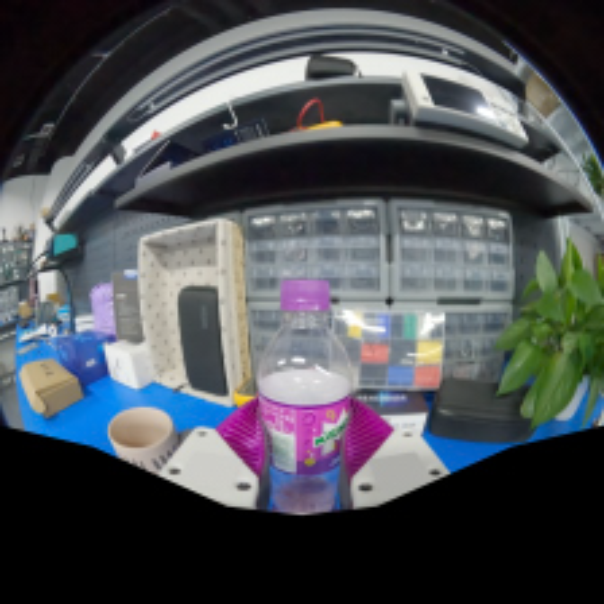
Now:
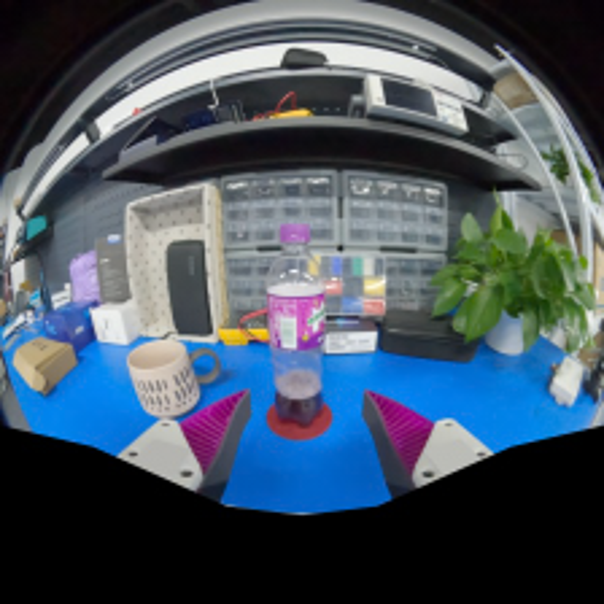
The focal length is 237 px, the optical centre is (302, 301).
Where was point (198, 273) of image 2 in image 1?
[211, 326]
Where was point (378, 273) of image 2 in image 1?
[435, 335]
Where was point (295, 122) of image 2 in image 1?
[325, 136]
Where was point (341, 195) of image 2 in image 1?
[389, 232]
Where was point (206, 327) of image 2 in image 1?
[221, 387]
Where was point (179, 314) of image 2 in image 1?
[191, 368]
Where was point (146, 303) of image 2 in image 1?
[162, 348]
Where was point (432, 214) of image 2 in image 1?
[498, 253]
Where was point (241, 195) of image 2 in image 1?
[267, 232]
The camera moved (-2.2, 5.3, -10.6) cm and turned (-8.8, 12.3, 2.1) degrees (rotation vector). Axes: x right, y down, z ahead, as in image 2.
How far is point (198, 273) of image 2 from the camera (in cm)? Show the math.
Match in image 1: (211, 326)
Lens distortion: too large to triangulate
Estimated depth ~ 46.2 cm
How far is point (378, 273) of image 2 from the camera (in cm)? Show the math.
Match in image 1: (435, 335)
Lens distortion: too large to triangulate
Estimated depth ~ 49.2 cm
